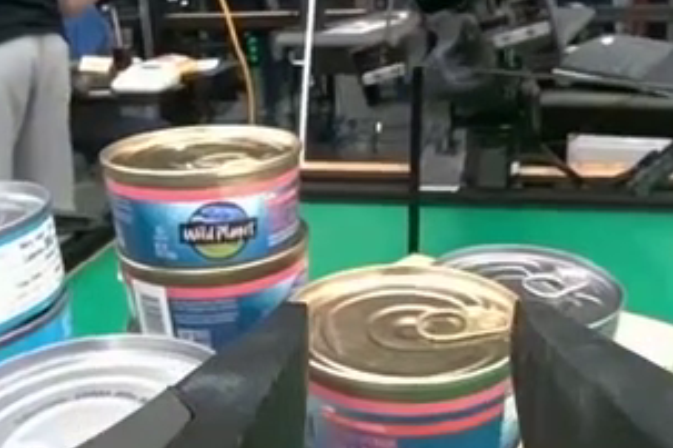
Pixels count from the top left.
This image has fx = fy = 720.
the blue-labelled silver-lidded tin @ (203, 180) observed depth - 28.6 centimeters
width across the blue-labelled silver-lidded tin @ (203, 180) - 7.6 centimeters
